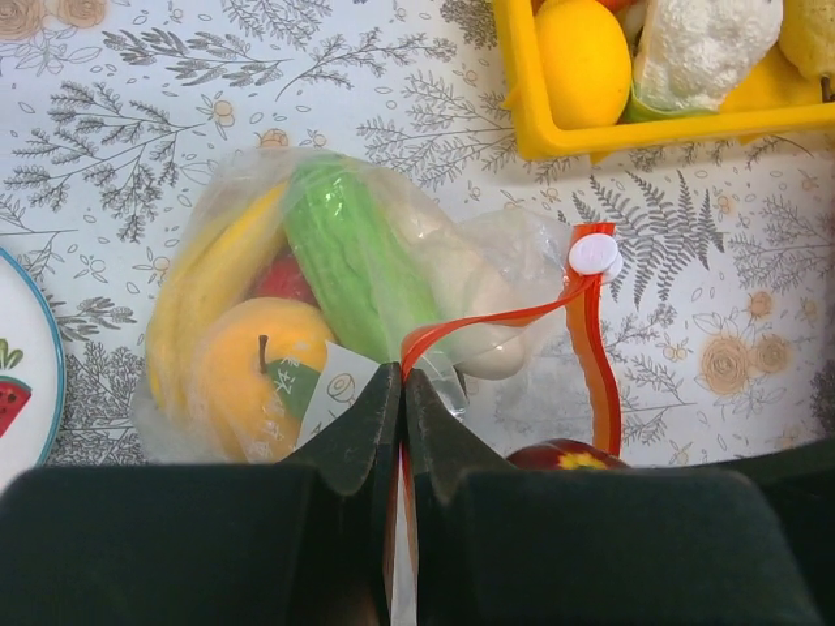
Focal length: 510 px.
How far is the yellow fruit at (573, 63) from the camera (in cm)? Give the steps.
True size ~ 5.4 cm
Edge pixels: (543, 69), (629, 53)
Apparent size = sqrt((629 - 543)**2 + (69 - 53)**2) = 87 px
Distance from the camera = focal length * true size / apparent size = 510 * 5.4 / 87 = 31.7 cm
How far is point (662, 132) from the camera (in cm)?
30.9
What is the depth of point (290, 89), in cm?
33.4
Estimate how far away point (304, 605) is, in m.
0.033
